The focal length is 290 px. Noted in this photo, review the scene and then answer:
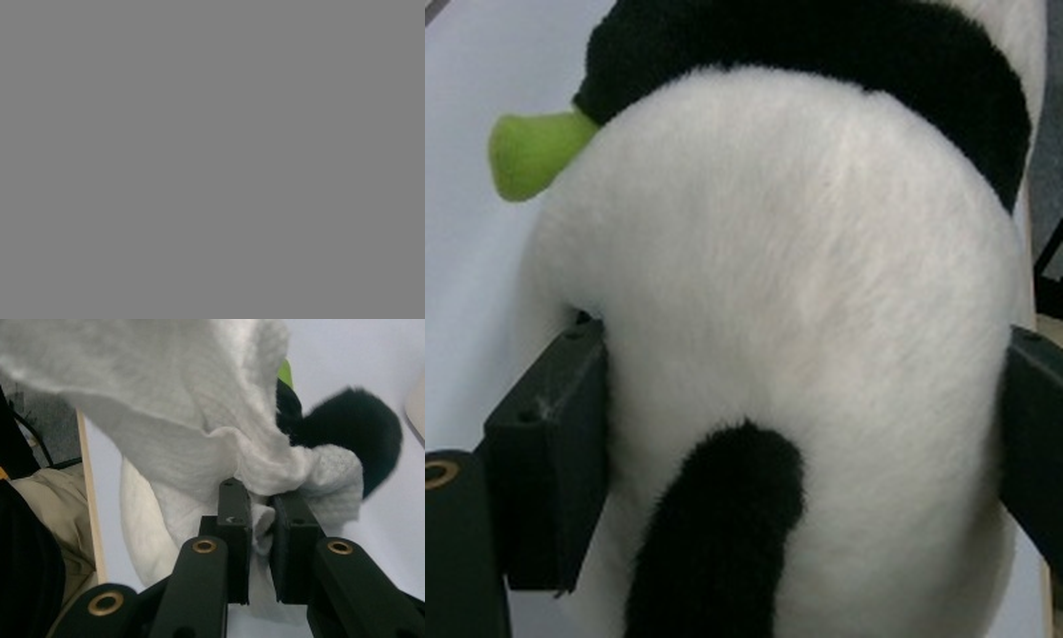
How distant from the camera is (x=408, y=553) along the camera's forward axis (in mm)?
220

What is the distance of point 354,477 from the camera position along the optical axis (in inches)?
4.05

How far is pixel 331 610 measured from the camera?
6.1cm

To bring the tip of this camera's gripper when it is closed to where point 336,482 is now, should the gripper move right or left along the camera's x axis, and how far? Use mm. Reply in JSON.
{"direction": "right", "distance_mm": 30}

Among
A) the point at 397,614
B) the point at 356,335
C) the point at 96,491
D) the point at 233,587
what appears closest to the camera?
the point at 397,614

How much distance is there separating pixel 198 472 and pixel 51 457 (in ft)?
4.148

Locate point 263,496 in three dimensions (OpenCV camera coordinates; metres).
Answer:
(0.017, 0.006, 0.096)

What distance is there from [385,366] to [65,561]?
46.2 centimetres

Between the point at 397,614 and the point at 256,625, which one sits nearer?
the point at 397,614

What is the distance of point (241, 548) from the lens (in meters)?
0.074

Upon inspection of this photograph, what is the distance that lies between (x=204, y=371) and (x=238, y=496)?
42 mm

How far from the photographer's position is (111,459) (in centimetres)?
29.9

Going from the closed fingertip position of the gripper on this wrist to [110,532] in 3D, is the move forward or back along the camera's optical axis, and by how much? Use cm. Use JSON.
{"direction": "forward", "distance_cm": 14.5}

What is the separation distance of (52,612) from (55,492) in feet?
0.489

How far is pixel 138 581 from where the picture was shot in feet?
0.755

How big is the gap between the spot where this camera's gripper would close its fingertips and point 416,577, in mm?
185

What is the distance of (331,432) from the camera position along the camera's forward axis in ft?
0.386

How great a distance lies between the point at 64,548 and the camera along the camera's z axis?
1.257ft

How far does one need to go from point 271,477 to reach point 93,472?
244 mm

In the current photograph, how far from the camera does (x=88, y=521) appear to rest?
0.389 m

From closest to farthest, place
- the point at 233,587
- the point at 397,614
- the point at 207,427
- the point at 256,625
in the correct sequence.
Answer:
the point at 397,614 < the point at 233,587 < the point at 207,427 < the point at 256,625

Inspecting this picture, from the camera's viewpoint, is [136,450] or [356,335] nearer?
[136,450]

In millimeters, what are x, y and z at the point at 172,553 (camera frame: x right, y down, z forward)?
(-16, 30, 116)

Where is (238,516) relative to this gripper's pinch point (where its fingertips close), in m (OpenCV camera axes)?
(-0.007, 0.004, -0.035)

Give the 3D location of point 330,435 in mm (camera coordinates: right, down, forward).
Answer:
(49, -18, 118)

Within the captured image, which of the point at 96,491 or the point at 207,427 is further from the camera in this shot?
the point at 96,491

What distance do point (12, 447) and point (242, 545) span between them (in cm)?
58.5
